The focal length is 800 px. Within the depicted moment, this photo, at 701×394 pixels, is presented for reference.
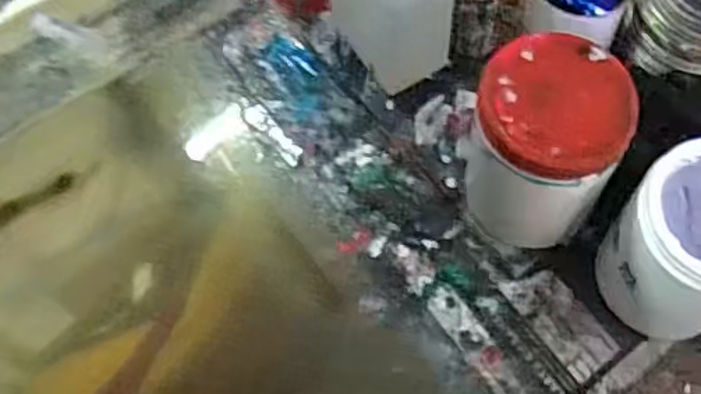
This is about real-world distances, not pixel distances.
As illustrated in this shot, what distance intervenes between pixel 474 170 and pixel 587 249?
0.355 ft

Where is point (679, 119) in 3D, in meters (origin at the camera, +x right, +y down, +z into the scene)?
(0.244, -0.057, 0.567)

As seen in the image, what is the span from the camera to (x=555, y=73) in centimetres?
50.0

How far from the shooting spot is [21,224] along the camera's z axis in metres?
1.565

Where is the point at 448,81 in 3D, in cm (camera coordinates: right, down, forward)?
(8.3, -9.8, 66.3)

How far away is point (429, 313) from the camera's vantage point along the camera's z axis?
1.993 feet

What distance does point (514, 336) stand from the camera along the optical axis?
59.5 cm

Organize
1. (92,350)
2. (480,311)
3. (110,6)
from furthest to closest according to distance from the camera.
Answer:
(92,350) → (480,311) → (110,6)

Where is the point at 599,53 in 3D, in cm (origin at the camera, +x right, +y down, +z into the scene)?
(16.5, -9.4, 50.6)

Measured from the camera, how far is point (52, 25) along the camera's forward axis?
0.282 meters

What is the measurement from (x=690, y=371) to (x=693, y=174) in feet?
0.481

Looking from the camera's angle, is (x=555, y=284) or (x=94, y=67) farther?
(x=555, y=284)

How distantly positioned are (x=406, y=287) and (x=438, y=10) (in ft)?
0.698

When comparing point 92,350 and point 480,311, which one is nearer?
point 480,311

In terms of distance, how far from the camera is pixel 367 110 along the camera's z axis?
66.9 cm

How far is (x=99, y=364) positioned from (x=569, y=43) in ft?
3.823

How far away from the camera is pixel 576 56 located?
50.6cm

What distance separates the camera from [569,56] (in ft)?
1.663

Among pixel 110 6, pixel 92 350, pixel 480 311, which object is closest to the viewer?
pixel 110 6

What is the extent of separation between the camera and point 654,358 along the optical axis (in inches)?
22.91

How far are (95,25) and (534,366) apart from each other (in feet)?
1.371

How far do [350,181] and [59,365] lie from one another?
96.4cm
